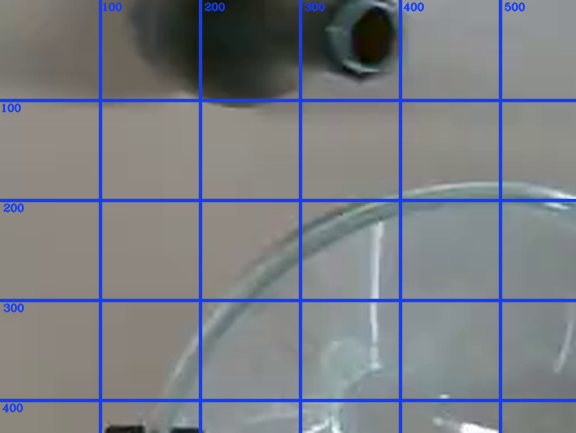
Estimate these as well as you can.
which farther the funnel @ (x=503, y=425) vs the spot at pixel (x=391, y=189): spot at pixel (x=391, y=189)
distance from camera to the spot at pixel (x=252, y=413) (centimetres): 15
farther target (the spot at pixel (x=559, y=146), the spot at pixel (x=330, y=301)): spot at pixel (x=559, y=146)
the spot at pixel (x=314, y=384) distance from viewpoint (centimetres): 16
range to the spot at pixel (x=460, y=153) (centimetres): 64
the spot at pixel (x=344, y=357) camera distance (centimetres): 16
